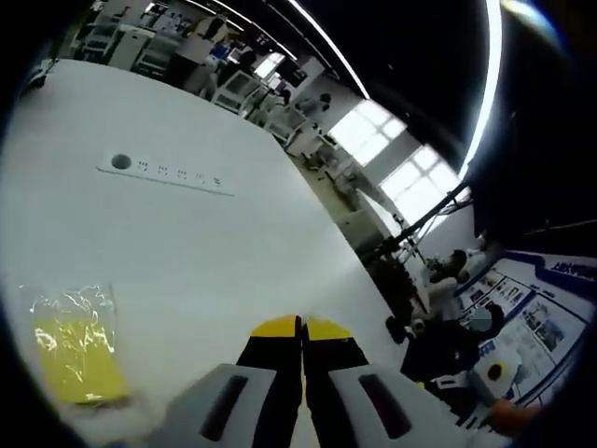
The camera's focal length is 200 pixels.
(1) Which is the closer of the two, pixel (233,161) or pixel (435,237)?
Solution: pixel (233,161)
(2) What's the camera depth reading for pixel (216,94)? Give it in meters. A rough figure will do. Digits only.
Solution: 1.8
(3) Please compute the straight-line distance between pixel (451,225) and pixel (229,258). Give it in meters. A rough figure will do. Digits only.
Solution: 4.8
(4) Does the camera see pixel (229,258) at a greater distance than pixel (405,150)? Answer yes or no.
Solution: No
(5) If you measured straight from pixel (435,237) to pixel (233,161) with a ruler, what would you get? Give it in meters. A rough figure will do. Digits only.
Solution: 4.6
